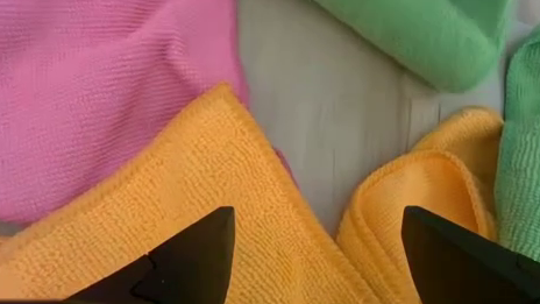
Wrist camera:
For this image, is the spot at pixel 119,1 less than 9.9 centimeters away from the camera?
no
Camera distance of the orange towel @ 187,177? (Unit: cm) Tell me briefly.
The camera is 14.6 centimeters from the orange towel @ 187,177.
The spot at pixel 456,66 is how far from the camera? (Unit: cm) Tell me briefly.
Approximately 16.6 centimeters.
